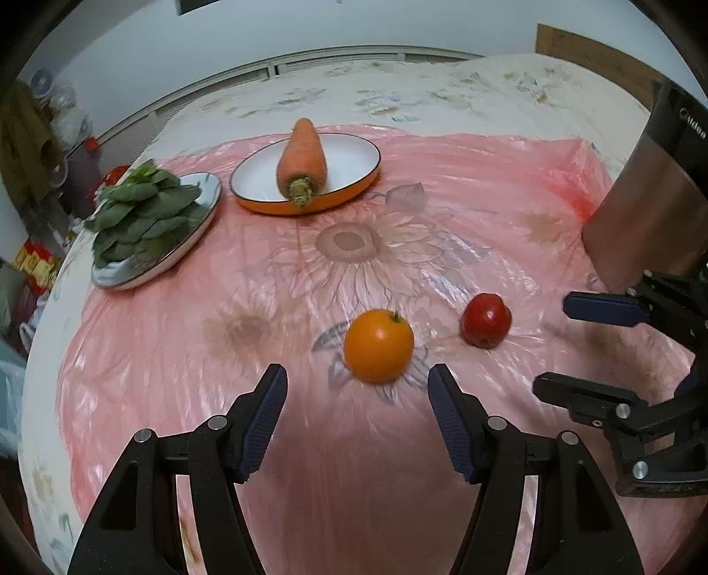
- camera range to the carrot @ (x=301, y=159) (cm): 22.3
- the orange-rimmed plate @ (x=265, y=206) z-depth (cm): 23.3
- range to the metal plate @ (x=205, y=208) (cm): 23.9
